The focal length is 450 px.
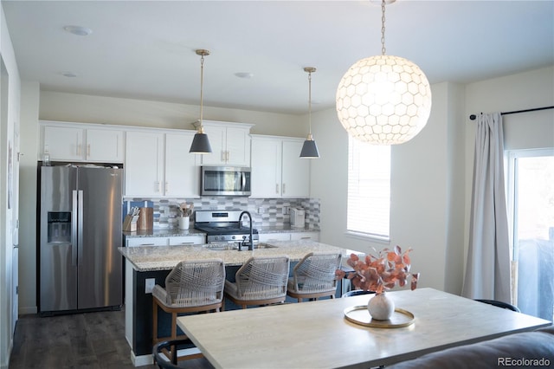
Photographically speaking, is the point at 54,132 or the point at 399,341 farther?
the point at 54,132

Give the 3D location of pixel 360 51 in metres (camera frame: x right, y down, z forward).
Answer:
(0.70, -1.11, 3.78)

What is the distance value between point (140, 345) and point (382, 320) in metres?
2.18

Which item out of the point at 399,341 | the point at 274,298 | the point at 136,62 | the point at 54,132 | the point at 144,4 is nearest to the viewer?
the point at 399,341

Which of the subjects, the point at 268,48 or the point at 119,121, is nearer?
the point at 268,48

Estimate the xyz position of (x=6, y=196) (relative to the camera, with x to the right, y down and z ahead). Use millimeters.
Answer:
(-1956, 84, 3271)

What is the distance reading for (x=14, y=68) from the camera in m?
4.00

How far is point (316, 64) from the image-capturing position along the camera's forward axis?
4203mm

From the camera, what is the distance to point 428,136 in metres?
4.90

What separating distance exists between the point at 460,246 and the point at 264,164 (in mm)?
3036

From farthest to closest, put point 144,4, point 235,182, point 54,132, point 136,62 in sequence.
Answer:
1. point 235,182
2. point 54,132
3. point 136,62
4. point 144,4

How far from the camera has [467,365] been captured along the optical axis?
1.56m

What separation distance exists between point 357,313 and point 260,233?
381cm

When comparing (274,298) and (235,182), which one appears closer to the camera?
(274,298)

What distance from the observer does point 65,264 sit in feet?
16.9

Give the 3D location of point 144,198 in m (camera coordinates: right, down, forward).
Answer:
(-1.78, 0.19, 6.09)

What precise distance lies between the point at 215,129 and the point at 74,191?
6.61ft

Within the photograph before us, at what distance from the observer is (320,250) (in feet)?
13.8

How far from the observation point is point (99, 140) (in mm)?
5629

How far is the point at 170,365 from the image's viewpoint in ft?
6.63

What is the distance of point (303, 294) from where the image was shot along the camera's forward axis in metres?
3.67

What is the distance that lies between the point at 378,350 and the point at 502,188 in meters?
3.03

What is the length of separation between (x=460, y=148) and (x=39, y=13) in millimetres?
4030
